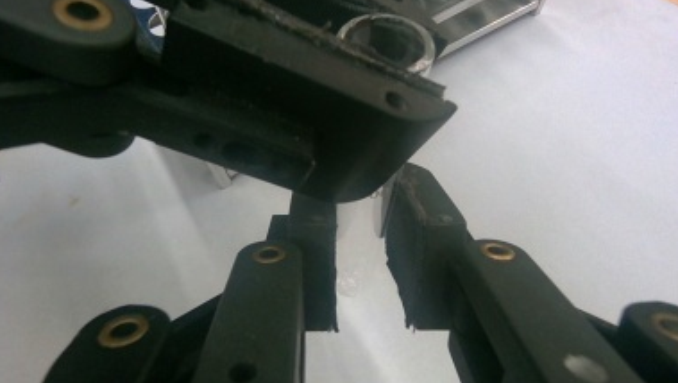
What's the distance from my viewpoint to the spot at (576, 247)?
It's about 18.4 cm away.
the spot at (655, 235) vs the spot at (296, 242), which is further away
Probably the spot at (655, 235).
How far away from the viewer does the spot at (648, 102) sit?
Close to 22.6 cm.
